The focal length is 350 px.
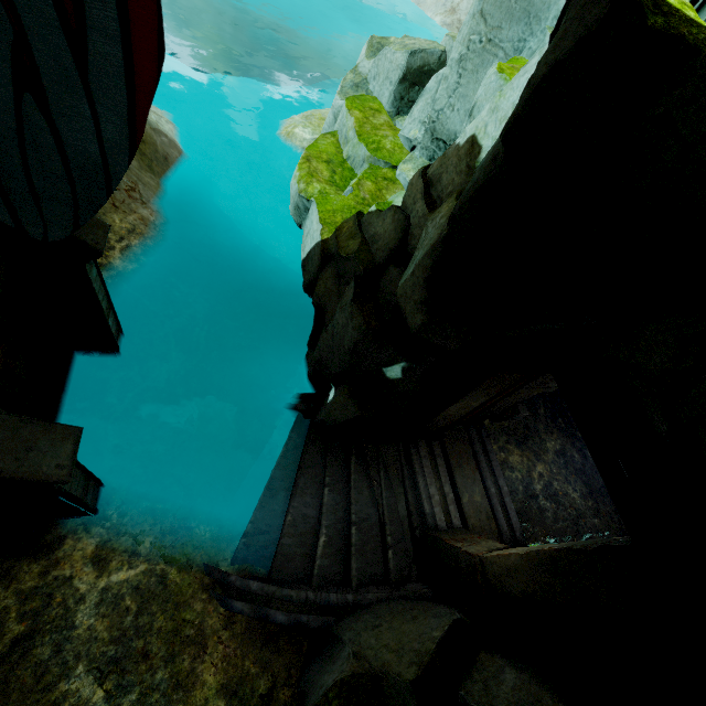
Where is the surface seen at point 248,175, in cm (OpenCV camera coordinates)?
(-396, -673, 1342)

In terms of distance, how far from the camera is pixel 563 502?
7449mm

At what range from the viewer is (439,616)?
5152 mm

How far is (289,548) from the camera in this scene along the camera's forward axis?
6.74 m

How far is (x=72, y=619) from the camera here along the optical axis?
208 inches

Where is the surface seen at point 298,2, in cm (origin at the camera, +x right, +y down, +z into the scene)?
(-477, -3060, 3084)

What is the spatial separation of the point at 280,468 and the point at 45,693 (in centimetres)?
441

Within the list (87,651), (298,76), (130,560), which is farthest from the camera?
(298,76)

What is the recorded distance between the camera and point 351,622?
5.46m

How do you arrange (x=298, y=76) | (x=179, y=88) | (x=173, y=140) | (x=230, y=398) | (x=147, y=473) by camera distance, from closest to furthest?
1. (x=147, y=473)
2. (x=230, y=398)
3. (x=173, y=140)
4. (x=179, y=88)
5. (x=298, y=76)

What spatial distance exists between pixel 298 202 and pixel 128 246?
4.65 m

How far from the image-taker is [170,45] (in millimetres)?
28141

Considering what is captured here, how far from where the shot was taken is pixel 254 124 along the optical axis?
48.9ft

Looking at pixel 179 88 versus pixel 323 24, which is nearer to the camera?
pixel 179 88

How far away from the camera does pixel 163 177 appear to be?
36.5 feet

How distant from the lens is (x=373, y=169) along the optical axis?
32.2 ft

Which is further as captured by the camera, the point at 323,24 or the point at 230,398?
the point at 323,24

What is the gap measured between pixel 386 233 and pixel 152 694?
8152mm

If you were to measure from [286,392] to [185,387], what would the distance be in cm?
242

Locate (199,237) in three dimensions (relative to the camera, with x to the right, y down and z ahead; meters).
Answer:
(-4.69, -3.52, 10.77)

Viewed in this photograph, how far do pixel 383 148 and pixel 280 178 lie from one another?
5.63m

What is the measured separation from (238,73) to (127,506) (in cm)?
3328
